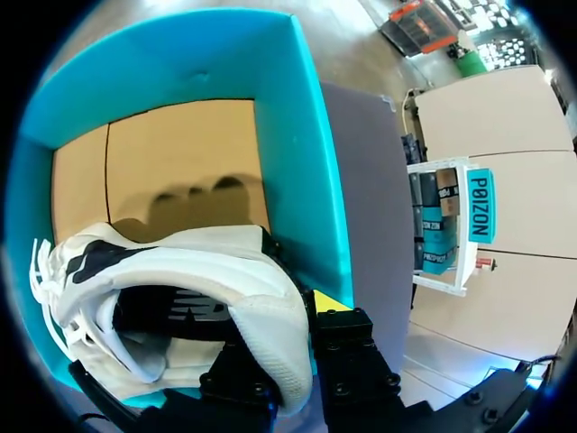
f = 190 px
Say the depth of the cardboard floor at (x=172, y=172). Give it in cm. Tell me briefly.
Somewhere near 17.6 cm.
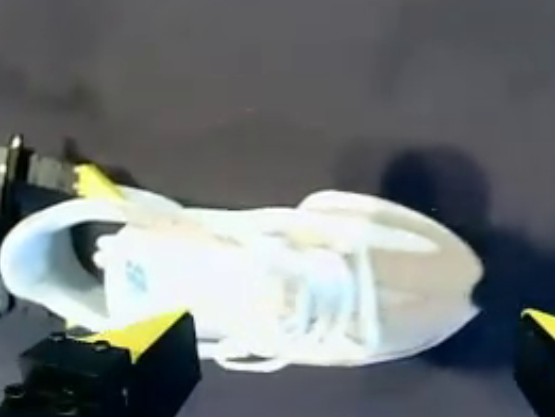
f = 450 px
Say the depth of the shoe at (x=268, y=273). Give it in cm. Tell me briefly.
Somewhere near 21.2 cm.
